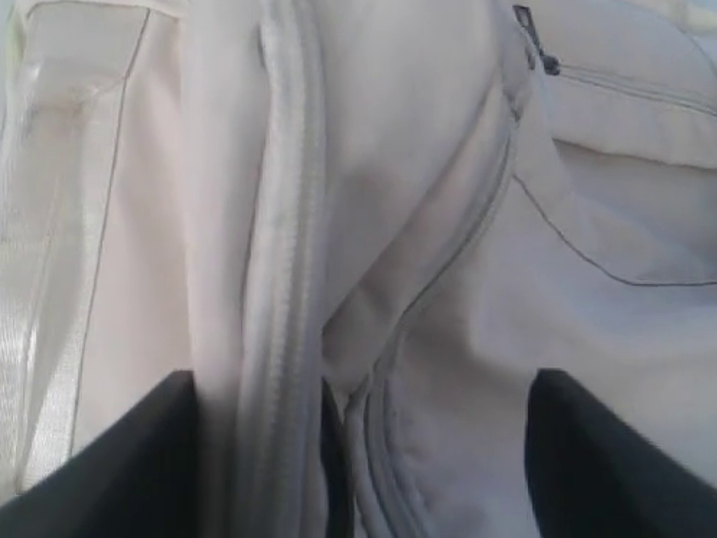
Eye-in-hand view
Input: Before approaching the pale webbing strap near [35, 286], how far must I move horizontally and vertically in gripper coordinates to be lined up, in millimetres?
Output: 101 mm left, 21 mm down.
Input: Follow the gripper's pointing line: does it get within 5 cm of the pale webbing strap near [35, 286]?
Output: No
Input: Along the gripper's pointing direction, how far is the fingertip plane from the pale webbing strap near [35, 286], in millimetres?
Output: 99 mm forward.
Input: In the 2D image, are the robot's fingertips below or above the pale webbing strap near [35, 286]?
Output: Below.
